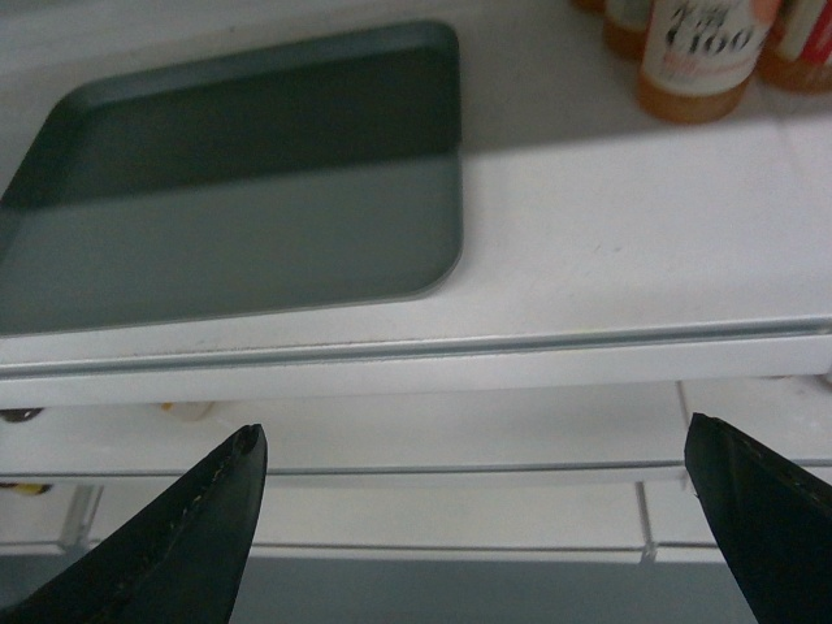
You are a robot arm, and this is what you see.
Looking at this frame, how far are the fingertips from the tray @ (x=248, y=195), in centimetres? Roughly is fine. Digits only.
30
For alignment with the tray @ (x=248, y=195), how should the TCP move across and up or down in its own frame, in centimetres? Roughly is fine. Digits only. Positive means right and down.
[-13, 3]
